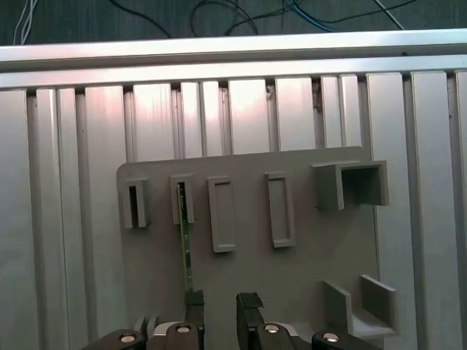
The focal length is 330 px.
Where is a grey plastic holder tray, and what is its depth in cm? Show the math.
Location: (272, 234)
Endpoints: (125, 272), (375, 253)
Size in pixels = √((375 − 125)² + (272 − 253)²) = 251 px
Actual size ≈ 20.5 cm
Distance from the camera = focal length × actual size ÷ size in pixels = 330 × 20.5 ÷ 251 = 27.0 cm
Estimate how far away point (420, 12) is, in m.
1.167
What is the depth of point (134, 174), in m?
0.265
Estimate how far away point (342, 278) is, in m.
0.269
